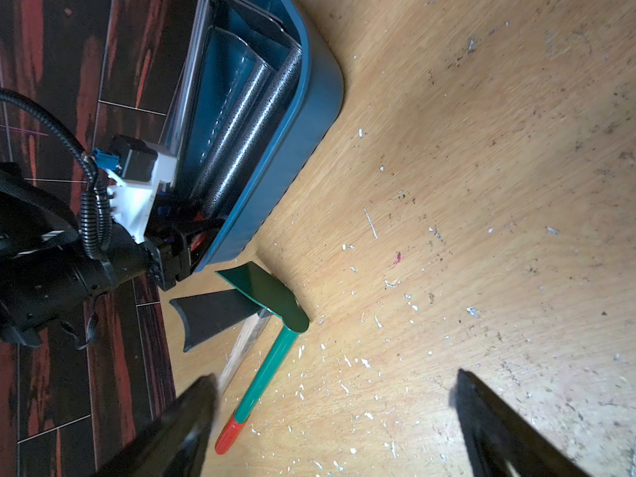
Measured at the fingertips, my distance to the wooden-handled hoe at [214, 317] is 24.7 centimeters.
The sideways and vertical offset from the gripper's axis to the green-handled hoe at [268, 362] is 8.3 centimeters left and 21.5 centimeters down.
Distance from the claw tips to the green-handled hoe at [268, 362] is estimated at 29.7 centimeters.
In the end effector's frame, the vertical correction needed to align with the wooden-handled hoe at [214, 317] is 12.4 centimeters down.
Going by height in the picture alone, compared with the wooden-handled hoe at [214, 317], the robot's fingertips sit lower.
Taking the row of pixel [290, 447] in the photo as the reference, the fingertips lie above it.
